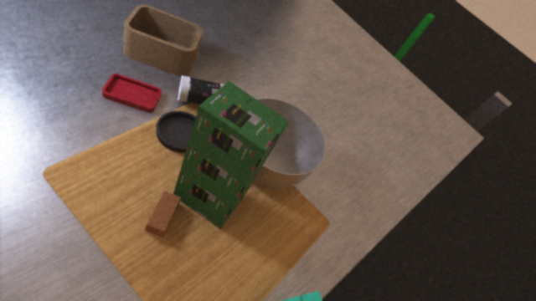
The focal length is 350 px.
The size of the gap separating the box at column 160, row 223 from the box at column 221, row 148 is 0.5 cm.
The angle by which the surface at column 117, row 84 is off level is 1 deg.
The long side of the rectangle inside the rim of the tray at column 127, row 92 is 8.9 cm.
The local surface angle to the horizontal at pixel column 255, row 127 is 0 deg.
